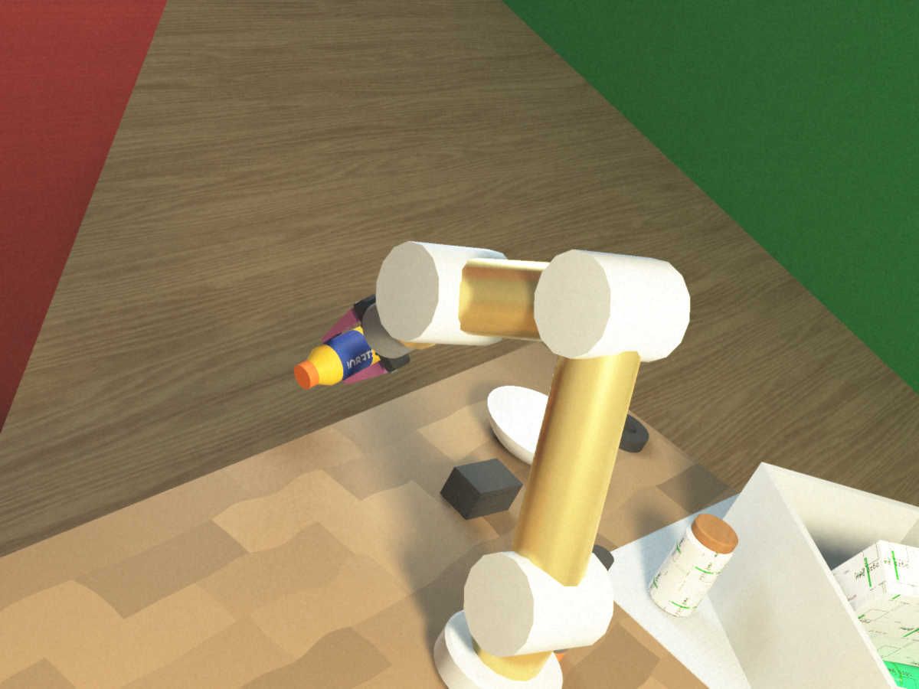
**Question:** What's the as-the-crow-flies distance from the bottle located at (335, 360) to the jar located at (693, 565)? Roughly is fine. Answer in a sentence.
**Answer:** It comes to 48 cm.

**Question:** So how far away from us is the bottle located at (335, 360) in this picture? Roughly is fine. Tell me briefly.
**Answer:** 175 cm from the camera.

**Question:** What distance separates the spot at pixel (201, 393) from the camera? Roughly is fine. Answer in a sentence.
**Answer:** It's about 319 cm away.

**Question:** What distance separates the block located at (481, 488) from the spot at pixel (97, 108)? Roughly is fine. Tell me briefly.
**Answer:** Looks like 86 cm.

